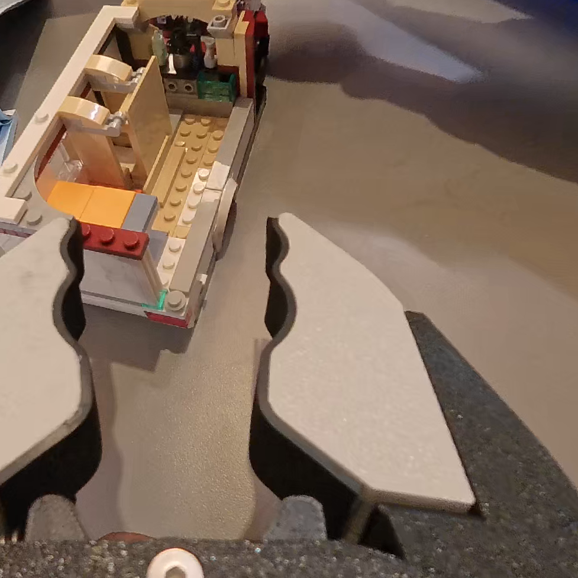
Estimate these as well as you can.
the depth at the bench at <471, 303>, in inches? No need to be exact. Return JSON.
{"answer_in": 8}
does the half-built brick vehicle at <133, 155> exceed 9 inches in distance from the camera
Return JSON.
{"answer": false}
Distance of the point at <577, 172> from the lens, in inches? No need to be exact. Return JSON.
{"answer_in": 9}
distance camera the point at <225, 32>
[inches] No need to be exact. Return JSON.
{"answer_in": 7}
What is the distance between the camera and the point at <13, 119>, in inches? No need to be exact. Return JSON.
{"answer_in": 9}
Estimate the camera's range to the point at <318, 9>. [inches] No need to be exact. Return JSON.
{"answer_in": 12}
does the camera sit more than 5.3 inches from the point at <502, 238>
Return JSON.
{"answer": true}
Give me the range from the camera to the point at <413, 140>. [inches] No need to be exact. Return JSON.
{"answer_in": 10}
